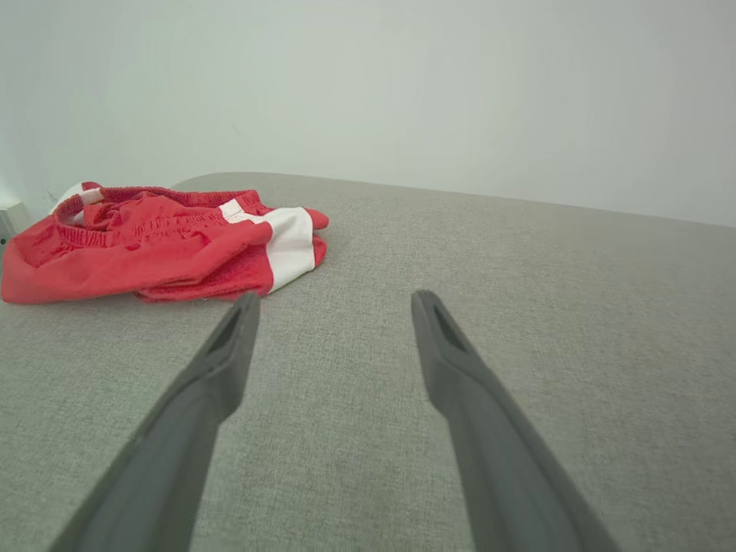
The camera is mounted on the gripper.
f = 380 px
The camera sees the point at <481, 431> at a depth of 6.9 centimeters.
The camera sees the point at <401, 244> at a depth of 32.7 centimeters.
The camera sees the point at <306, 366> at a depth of 21.5 centimeters.
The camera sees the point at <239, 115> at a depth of 61.7 centimeters.
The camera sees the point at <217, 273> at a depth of 24.1 centimeters.
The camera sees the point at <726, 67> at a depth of 52.5 centimeters.
